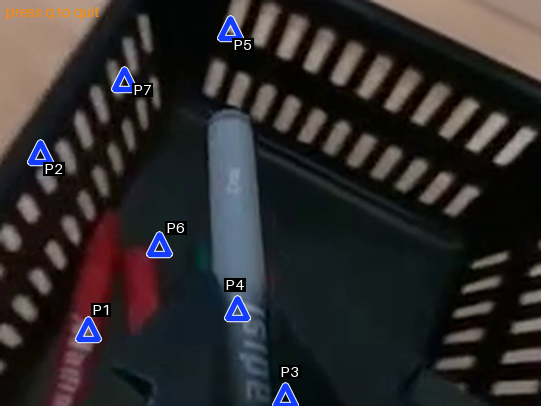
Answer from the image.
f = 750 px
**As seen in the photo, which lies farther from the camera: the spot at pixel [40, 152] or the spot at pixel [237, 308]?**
The spot at pixel [40, 152]

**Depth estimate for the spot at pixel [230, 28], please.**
17.5 centimeters

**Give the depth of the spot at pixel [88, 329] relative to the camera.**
16.7 centimeters

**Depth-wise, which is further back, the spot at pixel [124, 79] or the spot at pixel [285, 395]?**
The spot at pixel [124, 79]

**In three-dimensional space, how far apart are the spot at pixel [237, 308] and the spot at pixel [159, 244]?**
9.1 centimeters

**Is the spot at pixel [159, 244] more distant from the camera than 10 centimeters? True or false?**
True

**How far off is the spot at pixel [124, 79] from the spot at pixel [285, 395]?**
9.3 centimeters

